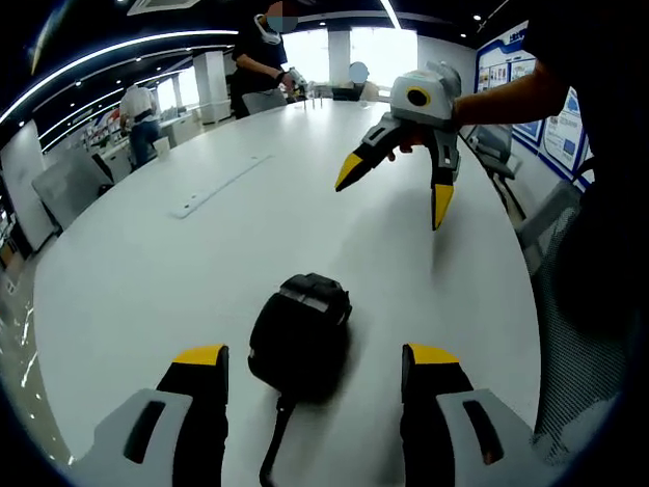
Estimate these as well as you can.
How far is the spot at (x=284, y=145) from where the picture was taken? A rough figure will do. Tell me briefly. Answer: Depth: 59 cm.
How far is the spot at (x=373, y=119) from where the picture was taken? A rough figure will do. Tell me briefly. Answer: Depth: 91 cm.
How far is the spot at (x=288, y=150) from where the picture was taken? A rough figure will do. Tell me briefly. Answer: Depth: 56 cm.
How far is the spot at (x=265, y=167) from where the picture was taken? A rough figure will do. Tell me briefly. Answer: Depth: 48 cm.
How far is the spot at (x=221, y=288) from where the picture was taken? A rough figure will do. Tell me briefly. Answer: Depth: 23 cm.
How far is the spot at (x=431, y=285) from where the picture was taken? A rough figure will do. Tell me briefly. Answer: Depth: 23 cm.
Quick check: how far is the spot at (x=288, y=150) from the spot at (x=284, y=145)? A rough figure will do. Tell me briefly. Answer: Best guess: 5 cm.
